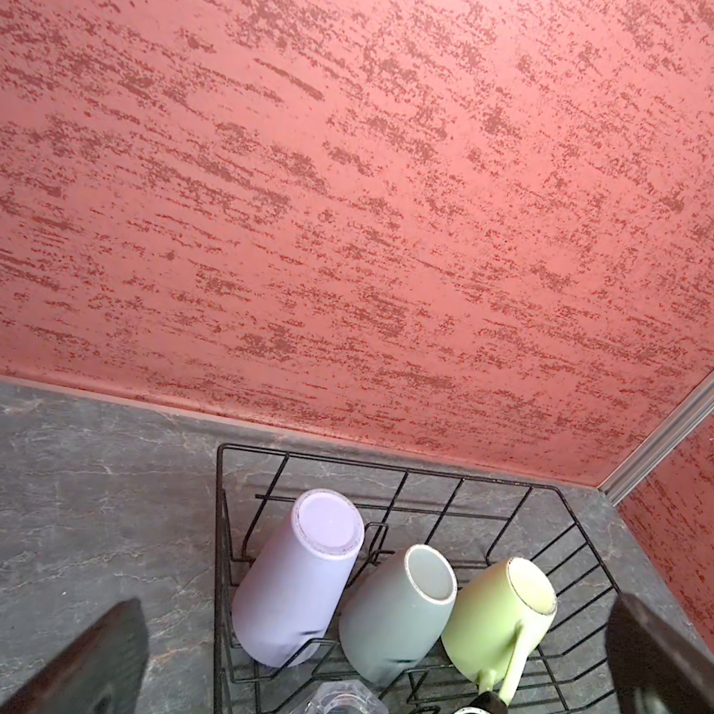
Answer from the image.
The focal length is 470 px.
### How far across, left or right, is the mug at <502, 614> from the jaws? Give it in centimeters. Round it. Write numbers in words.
twelve centimetres to the right

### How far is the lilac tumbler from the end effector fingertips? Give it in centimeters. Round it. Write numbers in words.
twenty-nine centimetres

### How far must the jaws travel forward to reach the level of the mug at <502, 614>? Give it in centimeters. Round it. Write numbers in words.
twenty-two centimetres

